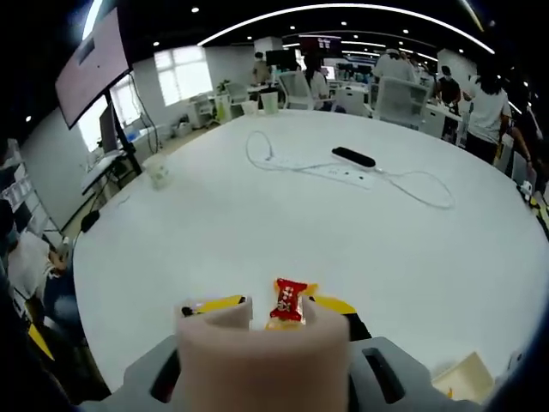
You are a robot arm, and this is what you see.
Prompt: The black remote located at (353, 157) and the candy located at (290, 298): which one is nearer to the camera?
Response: The candy.

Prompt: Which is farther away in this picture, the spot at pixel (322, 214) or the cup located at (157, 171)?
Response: The cup located at (157, 171).

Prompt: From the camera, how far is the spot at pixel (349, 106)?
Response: ~203.0 centimeters.

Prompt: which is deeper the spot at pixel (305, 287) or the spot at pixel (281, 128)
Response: The spot at pixel (281, 128).

